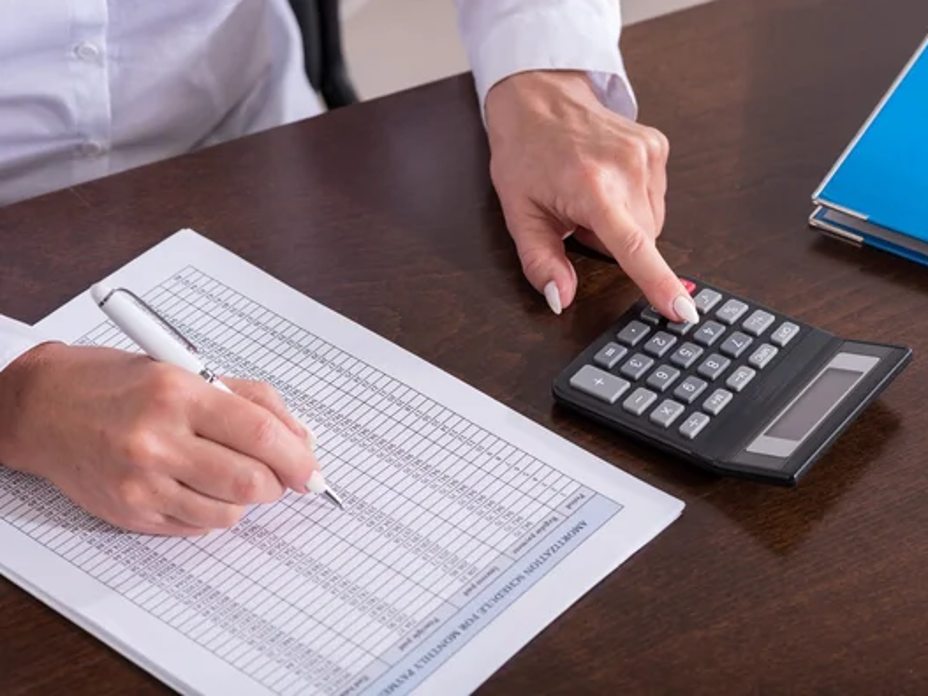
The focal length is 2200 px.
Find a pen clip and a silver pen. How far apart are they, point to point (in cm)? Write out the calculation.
Pen clip: pixel (161, 319), depth: about 93.7 cm
Silver pen: pixel (173, 351), depth: about 92.1 cm
Offset across the image: about 1.6 cm
Depth offset = 93.7 - 92.1 = 1.6 cm
Total distance = sqrt(offset across the image^2 + depth offset^2) = sqrt(1.6^2 + 1.6^2) = 2.3 cm
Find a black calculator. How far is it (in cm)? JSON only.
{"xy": [728, 386], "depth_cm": 95.8}
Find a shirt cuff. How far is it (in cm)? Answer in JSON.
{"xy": [555, 55], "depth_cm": 111.1}
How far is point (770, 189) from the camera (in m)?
1.093
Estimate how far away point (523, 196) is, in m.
1.063
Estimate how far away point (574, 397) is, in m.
0.962
